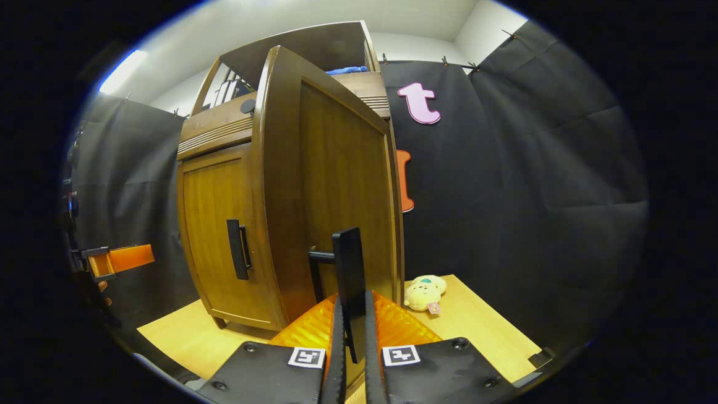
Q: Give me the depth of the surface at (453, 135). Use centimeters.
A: 88.5 cm.
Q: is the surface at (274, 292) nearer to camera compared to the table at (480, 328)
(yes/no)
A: Yes.
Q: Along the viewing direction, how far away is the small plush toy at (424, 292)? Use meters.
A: 0.609 m.
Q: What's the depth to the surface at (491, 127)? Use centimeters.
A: 85.2 cm.
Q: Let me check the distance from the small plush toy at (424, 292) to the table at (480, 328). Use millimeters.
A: 263 mm.
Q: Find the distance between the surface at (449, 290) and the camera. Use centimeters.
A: 72.8 cm.
